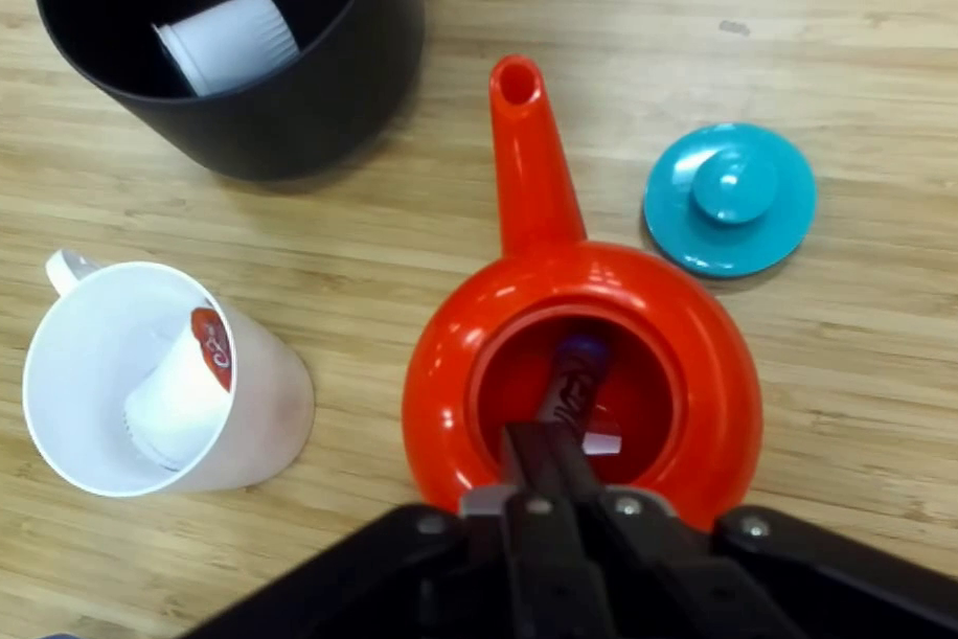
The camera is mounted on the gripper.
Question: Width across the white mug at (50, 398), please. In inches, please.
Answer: 3.8 inches

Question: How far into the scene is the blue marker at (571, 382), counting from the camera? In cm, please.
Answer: 21.9 centimeters

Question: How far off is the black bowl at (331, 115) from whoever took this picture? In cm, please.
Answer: 26.8 centimeters

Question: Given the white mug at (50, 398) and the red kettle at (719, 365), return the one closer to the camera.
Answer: the red kettle

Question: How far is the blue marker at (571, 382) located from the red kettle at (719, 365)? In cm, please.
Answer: 4.0 centimeters

